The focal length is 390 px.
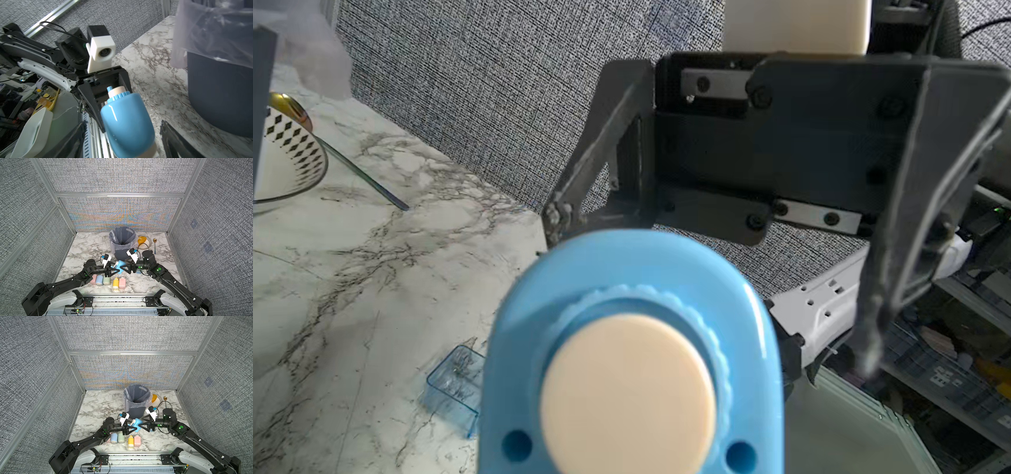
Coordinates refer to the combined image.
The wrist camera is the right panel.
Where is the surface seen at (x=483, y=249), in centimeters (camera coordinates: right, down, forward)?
(-18.5, 1.6, 48.0)

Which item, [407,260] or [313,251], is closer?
[313,251]

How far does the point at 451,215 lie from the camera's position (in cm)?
49.7

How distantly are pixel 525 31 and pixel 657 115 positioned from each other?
1.749 ft

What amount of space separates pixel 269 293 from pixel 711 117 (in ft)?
1.14

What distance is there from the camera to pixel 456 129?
666 millimetres

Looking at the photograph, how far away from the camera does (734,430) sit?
6.0cm

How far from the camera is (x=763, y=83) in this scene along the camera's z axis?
5.40 inches

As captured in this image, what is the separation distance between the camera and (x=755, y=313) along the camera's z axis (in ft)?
0.21

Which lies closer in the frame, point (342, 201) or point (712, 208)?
point (712, 208)

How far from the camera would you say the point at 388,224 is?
42.0 cm

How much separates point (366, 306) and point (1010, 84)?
404 mm

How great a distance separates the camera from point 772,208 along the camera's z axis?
15.2cm

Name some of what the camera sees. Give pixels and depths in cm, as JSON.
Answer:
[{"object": "beige crank", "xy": [626, 395], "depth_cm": 5.4}]

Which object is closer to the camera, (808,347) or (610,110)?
(610,110)

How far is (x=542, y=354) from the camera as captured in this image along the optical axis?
0.06m

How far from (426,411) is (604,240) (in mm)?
296

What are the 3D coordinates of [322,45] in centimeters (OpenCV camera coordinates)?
(-11.7, -6.7, 14.8)
